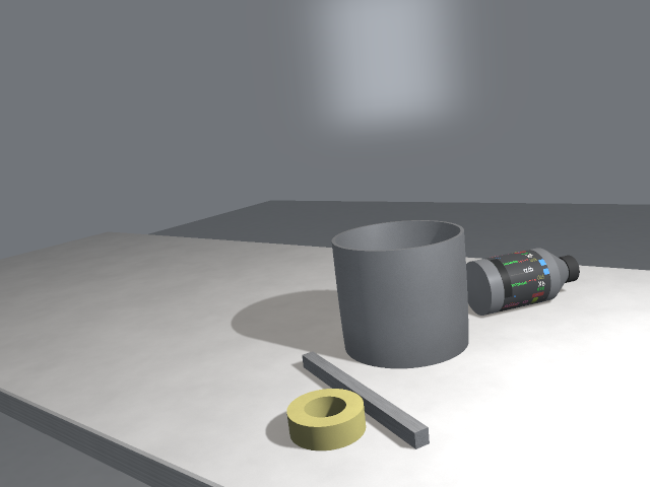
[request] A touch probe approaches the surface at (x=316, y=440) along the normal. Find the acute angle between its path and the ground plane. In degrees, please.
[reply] 0
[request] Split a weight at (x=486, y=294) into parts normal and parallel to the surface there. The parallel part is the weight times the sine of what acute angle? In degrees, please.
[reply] 90
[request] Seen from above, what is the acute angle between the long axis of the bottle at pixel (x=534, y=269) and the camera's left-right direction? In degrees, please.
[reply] 18
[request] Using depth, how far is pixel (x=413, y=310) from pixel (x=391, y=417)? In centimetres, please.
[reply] 11.7
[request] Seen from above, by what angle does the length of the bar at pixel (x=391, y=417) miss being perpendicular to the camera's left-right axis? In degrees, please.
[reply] 27
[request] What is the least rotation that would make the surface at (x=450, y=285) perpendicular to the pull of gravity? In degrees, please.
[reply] 90
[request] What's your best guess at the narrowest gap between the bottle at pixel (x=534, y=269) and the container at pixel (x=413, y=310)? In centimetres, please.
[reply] 3.6
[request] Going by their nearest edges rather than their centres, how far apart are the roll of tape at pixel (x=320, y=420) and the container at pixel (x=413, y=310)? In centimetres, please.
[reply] 8.1
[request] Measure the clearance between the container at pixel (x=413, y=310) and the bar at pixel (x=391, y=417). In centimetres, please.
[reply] 3.3
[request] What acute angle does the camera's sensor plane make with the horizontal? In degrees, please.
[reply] 77
